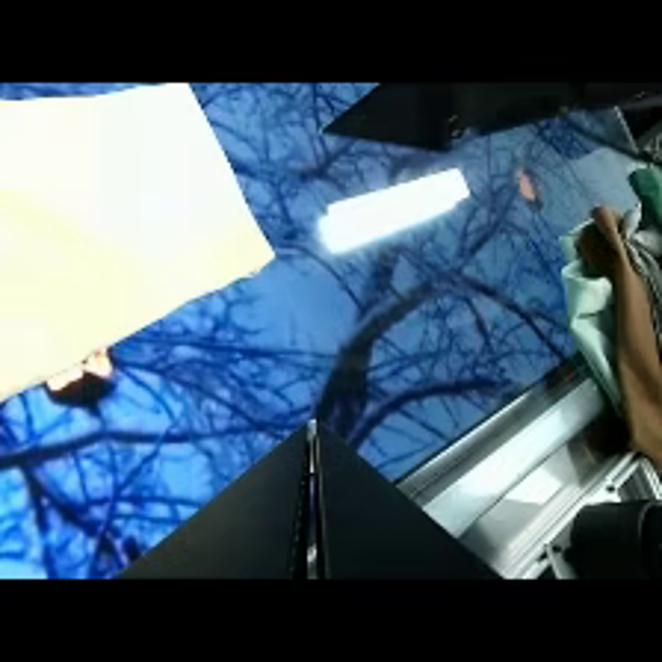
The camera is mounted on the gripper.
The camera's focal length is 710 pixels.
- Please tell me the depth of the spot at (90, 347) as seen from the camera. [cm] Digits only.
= 49.8
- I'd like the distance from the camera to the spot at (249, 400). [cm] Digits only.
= 56.9
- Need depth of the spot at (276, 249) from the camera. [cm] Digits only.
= 62.4
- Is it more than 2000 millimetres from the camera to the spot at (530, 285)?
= no
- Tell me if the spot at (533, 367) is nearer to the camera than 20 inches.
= no
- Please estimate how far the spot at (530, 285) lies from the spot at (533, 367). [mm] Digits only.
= 106
